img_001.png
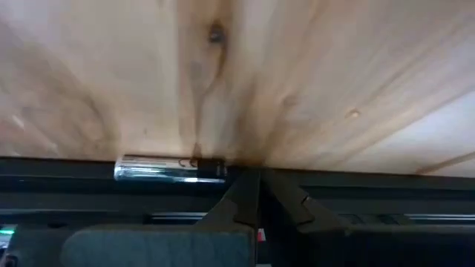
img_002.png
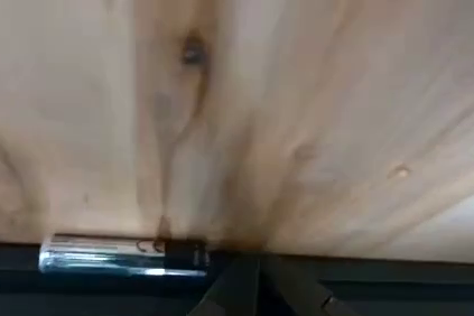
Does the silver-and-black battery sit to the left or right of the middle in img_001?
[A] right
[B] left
[B] left
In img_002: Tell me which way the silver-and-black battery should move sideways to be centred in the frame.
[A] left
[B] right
[B] right
